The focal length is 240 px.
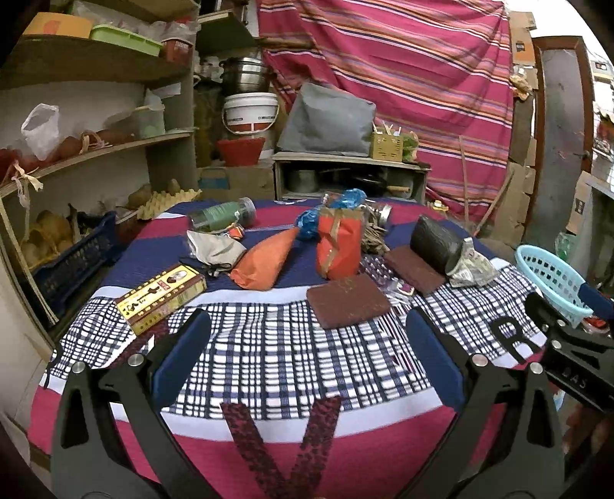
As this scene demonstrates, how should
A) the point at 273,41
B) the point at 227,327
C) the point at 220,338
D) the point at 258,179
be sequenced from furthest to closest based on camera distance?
the point at 273,41
the point at 258,179
the point at 227,327
the point at 220,338

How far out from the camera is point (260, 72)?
1.01m

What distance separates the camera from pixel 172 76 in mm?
696

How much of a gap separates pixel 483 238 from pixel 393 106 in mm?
1271

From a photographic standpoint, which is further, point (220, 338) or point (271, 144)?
point (271, 144)

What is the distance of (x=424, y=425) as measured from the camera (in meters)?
0.13

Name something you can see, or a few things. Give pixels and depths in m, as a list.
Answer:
- yellow box [161,298]: 0.240 m
- grey rag [215,250]: 0.333 m
- green bottle [225,215]: 0.411 m
- shiny blister strip [378,269]: 0.320 m
- cloth-covered worktop [269,369]: 0.194 m

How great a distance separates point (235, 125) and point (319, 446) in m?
1.29

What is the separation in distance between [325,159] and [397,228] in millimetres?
653

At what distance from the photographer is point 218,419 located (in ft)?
0.47

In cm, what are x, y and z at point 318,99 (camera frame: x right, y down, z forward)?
(5.5, -70.7, 100.9)

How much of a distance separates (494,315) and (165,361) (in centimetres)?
34.5

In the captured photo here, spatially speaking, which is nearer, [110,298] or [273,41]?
[110,298]

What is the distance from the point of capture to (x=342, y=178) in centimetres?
124.1

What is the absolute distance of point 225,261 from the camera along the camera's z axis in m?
0.33

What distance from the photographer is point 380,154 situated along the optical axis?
1.04m

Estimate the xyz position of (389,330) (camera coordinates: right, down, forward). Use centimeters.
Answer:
(8.9, 9.3, 23.4)

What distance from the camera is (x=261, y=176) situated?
945mm
